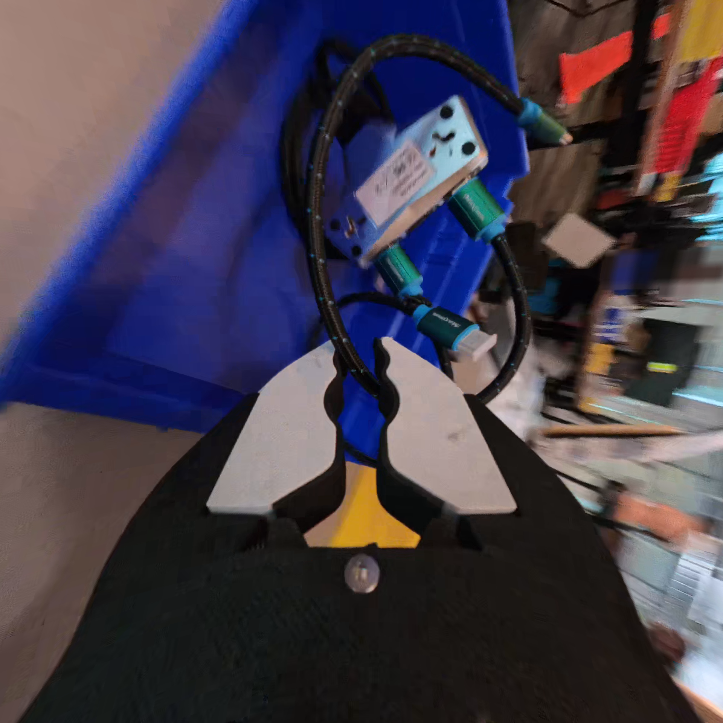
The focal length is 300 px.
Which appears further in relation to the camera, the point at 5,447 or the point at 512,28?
the point at 512,28

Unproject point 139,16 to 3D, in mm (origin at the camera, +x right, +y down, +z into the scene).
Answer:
(-104, -161, 142)

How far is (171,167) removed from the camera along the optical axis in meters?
0.164

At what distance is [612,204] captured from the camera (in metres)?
4.038

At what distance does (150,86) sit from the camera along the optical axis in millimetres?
150

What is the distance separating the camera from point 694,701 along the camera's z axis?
1.267 metres

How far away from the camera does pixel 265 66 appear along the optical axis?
0.183 m

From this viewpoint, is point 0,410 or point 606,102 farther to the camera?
point 606,102

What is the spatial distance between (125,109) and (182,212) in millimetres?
47

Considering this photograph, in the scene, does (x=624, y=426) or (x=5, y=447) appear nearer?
(x=5, y=447)

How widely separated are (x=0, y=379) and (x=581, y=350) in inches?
150.58

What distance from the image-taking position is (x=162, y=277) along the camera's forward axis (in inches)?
6.85

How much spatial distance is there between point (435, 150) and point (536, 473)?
0.146 meters

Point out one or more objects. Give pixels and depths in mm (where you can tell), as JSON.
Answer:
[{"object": "silver switch", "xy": [411, 180], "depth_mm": 147}, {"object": "black braided HDMI cable", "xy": [319, 219]}, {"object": "blue bin", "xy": [176, 234], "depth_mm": 174}, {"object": "free green plug", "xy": [542, 125], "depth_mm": 146}, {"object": "yellow bin", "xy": [362, 504], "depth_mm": 377}]

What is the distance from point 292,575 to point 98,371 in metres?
0.143

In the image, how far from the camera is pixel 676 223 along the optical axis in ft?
7.949

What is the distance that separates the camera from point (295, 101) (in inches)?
7.60

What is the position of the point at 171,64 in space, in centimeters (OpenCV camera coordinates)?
(-9.6, -15.1, 15.4)
